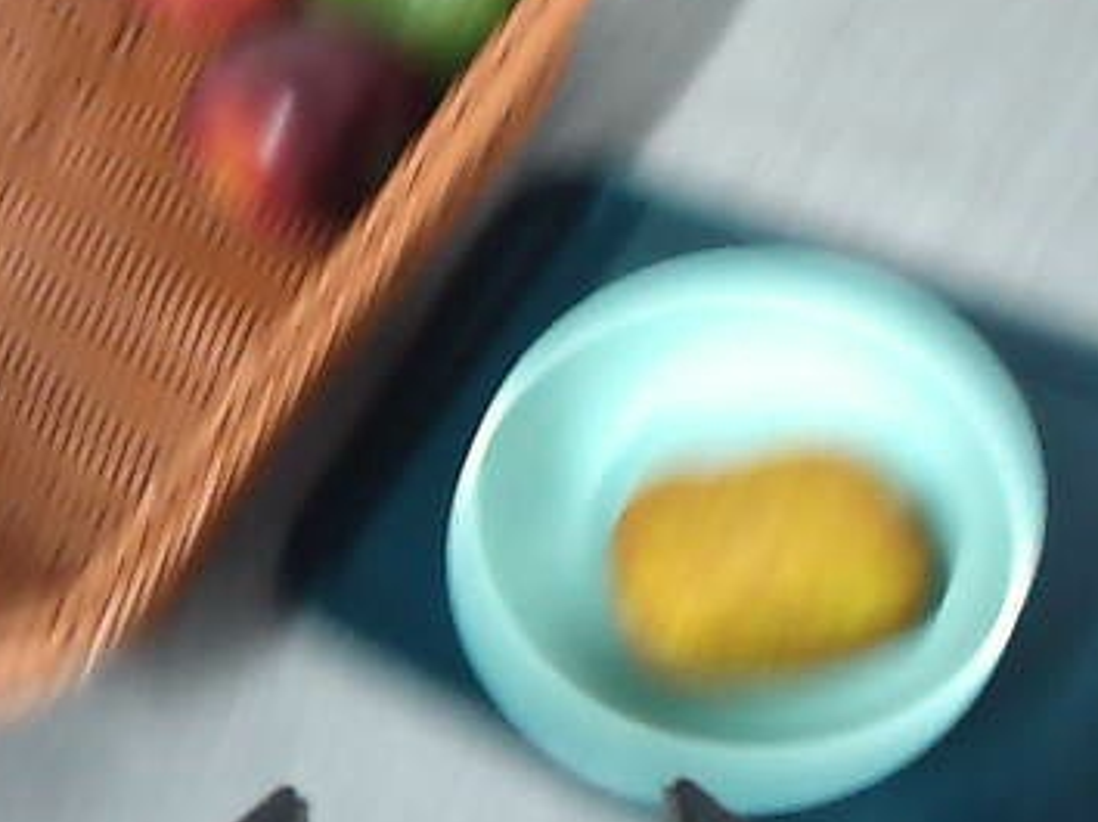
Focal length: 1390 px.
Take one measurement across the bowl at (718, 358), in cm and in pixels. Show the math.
True span: about 11.9 cm
Edge pixels: (492, 403), (997, 656)
Apparent span = sqrt((997 - 492)^2 + (656 - 403)^2) = 565 px
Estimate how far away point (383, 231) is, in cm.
34.3
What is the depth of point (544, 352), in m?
0.319
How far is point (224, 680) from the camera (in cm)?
37.1
